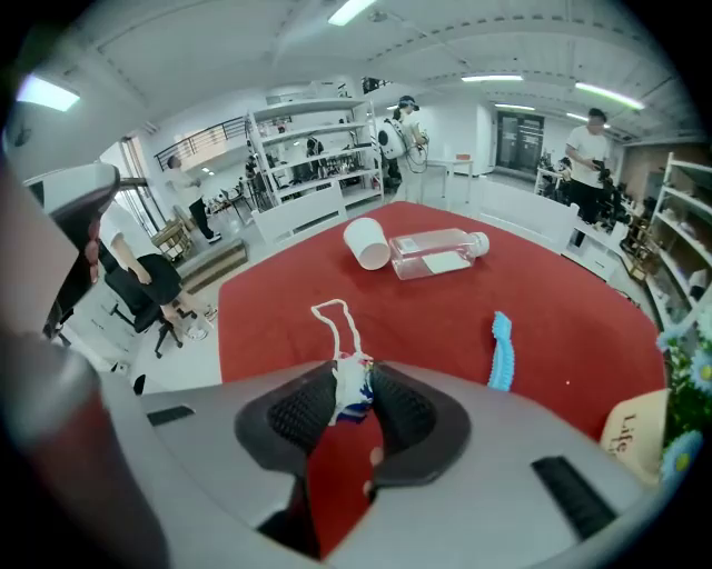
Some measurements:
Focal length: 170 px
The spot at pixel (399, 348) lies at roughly 6.8 in from the camera.
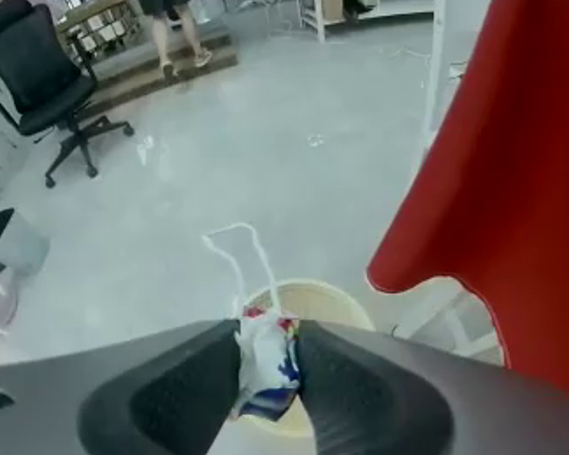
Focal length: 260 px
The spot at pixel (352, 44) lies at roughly 70.0 in from the camera.
